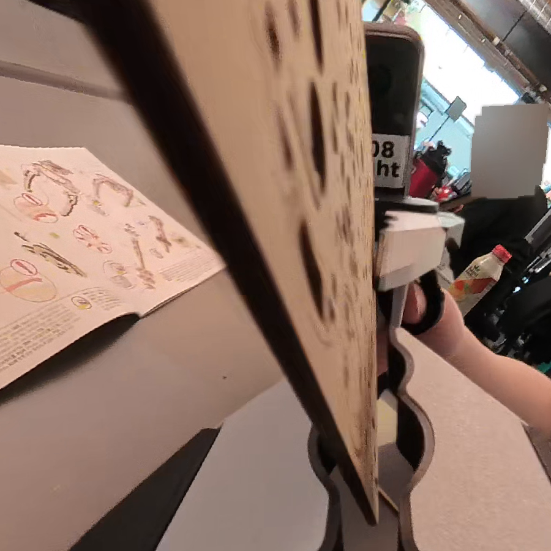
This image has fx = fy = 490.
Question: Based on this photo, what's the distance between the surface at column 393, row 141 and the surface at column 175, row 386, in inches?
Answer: approximately 7.1 in

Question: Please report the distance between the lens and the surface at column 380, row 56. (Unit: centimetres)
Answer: approximately 27.2 cm

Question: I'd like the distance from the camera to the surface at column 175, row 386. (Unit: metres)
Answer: approximately 0.276 m

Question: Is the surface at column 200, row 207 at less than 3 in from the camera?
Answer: yes

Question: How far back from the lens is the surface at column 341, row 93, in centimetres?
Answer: approximately 9.4 cm

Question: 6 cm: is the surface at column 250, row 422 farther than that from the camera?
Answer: yes

